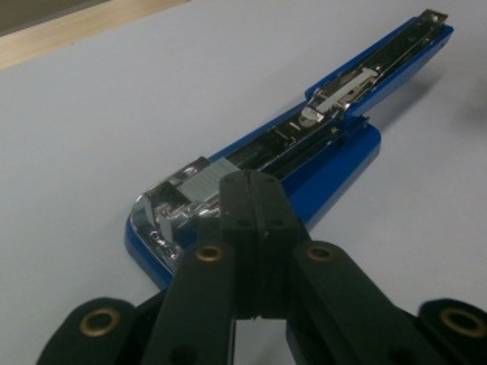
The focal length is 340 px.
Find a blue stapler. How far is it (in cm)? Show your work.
Pixel: (315, 145)
Edge pixels: (277, 118), (332, 203)
Apparent span = sqrt((332 - 277)**2 + (203 - 118)**2) = 101 px
True span ~ 4.5 cm
Depth = focal length * true span / apparent span = 340 * 4.5 / 101 = 15.1 cm
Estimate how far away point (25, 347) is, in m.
0.117
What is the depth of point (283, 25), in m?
0.276
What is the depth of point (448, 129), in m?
0.191
